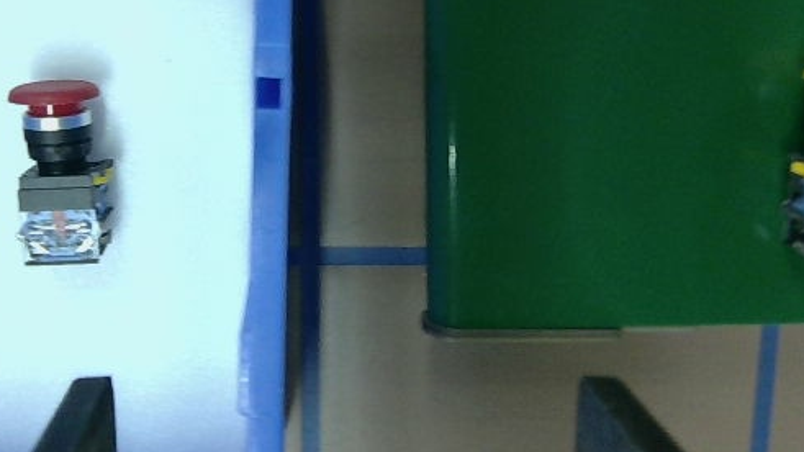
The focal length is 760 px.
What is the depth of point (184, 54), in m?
0.355
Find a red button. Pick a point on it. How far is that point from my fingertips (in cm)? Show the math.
Where the fingertips would meet: pixel (352, 391), depth ≈ 16.0 cm
Red button: pixel (48, 99), depth ≈ 33.2 cm
Ahead = object depth − fingertip depth = 33.2 − 16.0 = 17.2 cm
Right of the fingertips ≈ -12.1 cm
Down from the fingertips ≈ -6.5 cm
Total distance = √(ahead² + right² + down²) = √(17.2² + (-12.1)² + (-6.5)²) = 22.0 cm
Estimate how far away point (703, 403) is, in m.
0.400
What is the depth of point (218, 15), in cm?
35.3
